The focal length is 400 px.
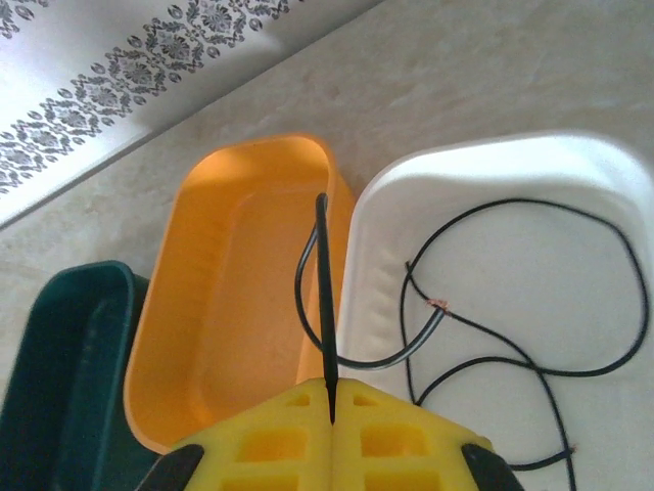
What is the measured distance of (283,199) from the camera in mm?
378

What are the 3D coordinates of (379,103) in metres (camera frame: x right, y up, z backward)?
(0.048, 0.134, -0.368)

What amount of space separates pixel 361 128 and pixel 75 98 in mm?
362

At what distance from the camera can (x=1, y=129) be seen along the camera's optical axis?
1.659 ft

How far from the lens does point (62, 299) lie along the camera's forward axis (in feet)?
1.41

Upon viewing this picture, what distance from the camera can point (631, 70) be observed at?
273mm

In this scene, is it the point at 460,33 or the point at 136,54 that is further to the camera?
the point at 136,54

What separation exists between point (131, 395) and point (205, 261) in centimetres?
12.8

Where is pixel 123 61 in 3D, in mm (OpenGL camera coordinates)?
(-230, 212, -449)

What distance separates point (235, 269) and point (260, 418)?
317mm

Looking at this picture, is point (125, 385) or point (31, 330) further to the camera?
point (31, 330)

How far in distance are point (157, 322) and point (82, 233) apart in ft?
0.96

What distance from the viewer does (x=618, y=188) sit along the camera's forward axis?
22.3 cm

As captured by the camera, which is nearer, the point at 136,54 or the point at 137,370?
the point at 137,370

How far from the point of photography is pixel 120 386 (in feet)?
1.04

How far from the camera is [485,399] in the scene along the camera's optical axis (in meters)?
0.25

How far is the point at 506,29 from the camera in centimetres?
33.0

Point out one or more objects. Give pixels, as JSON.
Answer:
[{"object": "black cable", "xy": [327, 308]}]
